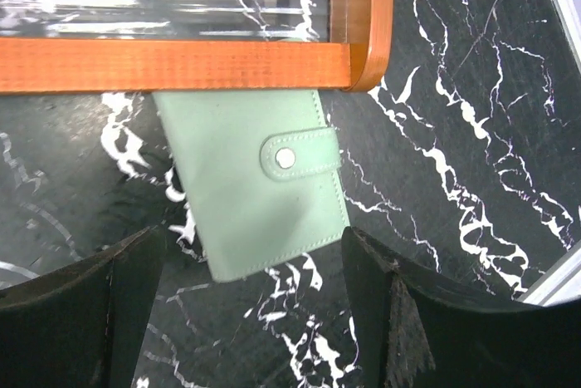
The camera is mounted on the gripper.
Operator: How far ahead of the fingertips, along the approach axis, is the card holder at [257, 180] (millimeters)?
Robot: 34 millimeters.
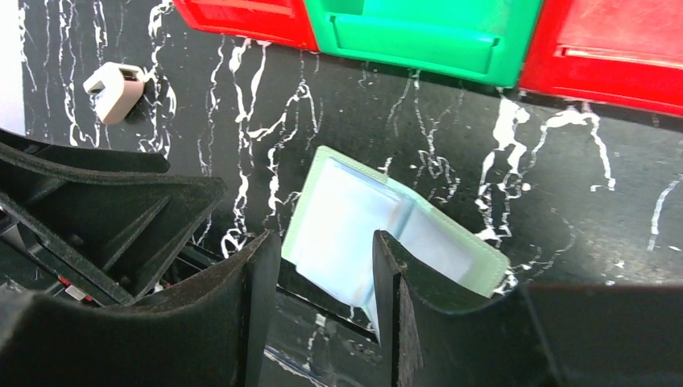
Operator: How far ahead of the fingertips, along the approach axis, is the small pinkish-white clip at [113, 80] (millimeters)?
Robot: 218 millimeters.
